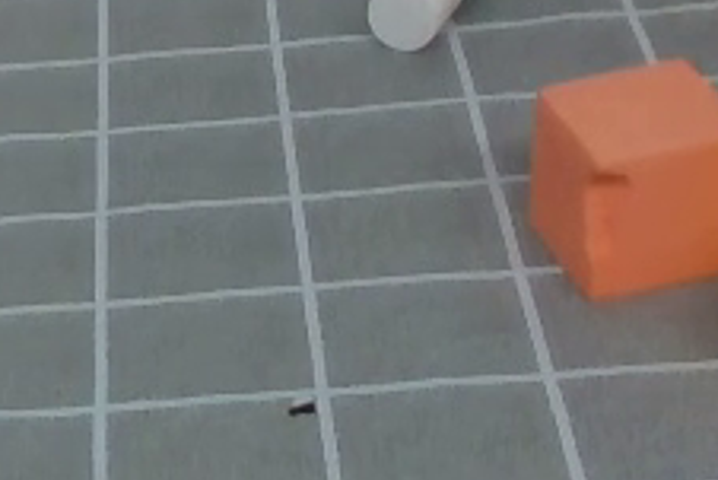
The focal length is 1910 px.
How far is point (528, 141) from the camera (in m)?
0.52
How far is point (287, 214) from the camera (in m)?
0.51
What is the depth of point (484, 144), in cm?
52.5
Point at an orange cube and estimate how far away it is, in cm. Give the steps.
Pixel: (643, 157)
Edge pixels: (624, 73), (665, 285)
Size in the image = √((665 − 624)² + (285 − 73)²) = 216 px
Actual size ≈ 5.2 cm
Depth = focal length × actual size / size in the image = 1910 × 5.2 / 216 = 46.0 cm
